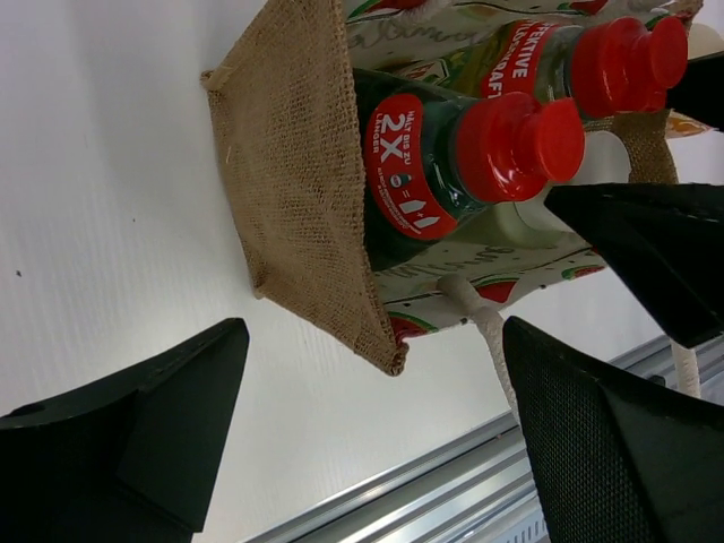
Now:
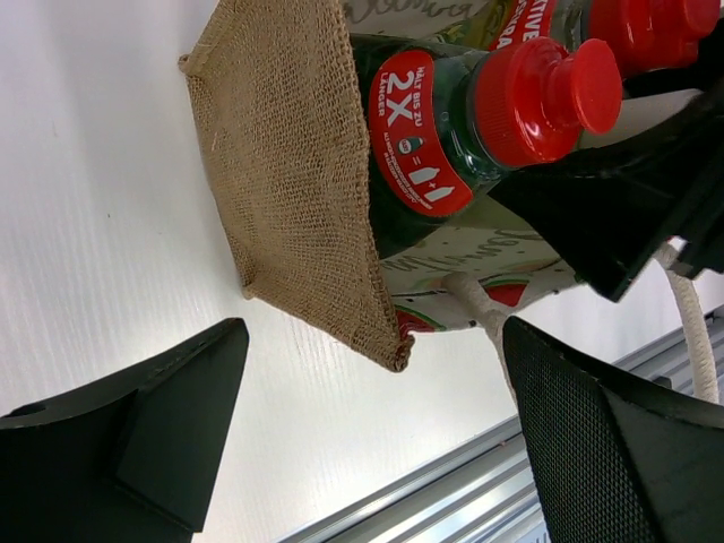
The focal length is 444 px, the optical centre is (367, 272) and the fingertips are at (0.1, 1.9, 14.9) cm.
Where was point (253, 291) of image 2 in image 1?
[264, 292]
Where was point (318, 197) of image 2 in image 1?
[320, 217]
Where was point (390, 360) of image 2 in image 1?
[388, 366]
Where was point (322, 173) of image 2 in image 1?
[323, 198]
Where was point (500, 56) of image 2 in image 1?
[478, 109]
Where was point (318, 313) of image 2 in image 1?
[324, 318]
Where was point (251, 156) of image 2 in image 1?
[261, 173]
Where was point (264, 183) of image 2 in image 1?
[272, 199]
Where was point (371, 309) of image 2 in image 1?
[370, 319]
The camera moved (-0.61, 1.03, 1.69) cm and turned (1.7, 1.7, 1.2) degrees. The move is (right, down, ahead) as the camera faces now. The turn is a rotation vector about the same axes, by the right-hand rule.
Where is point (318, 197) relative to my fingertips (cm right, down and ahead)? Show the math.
Same point in image 1: (320, 217)
Lens distortion: small
Without the rotation = (320, 217) rotated by (-1.7, -1.7, -1.2) degrees = (306, 231)
Parallax in y = 231 - 197 = 34 px
Pixels from centre = 231 - 272 = -41 px
Depth = (focal length × move down - pixels from centre × move ahead) / parallax = (444 × 1.03 - (-41) × 1.69) / 34 = (457.32 - (-69.29)) / 34 = 526.61 / 34 = 15.5 cm
Right of the camera = (x - centre x) × depth / focal length = (318 - 367) × 15.5 / 444 = -1.7 cm
Down from the camera = (y - centre y) × depth / focal length = (197 - 272) × 15.5 / 444 = -2.6 cm
Offset = (right, down, depth) - fingertips = (-1.7, -2.6, 15.5) - (0.1, 1.9, 14.9) = (-1.8, -4.5, 0.6) cm
Would closing now pinch that exact spot? no
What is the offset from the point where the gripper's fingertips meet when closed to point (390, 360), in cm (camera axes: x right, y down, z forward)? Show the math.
Same point in image 1: (388, 366)
Lens distortion: small
Without the rotation = (388, 366) rotated by (-1.7, -1.7, -1.2) degrees = (377, 379)
Parallax in y = 379 - 360 = 19 px
Pixels from centre = 379 - 272 = 107 px
Depth = (focal length × move down - pixels from centre × move ahead) / parallax = (444 × 1.03 - 107 × 1.69) / 19 = (457.32 - 180.83) / 19 = 276.49 / 19 = 14.6 cm
Right of the camera = (x - centre x) × depth / focal length = (390 - 367) × 14.6 / 444 = 0.8 cm
Down from the camera = (y - centre y) × depth / focal length = (360 - 272) × 14.6 / 444 = 2.9 cm
Offset = (right, down, depth) - fingertips = (0.8, 2.9, 14.6) - (0.1, 1.9, 14.9) = (0.7, 1.0, -0.3) cm
Would closing now pinch that exact spot? yes
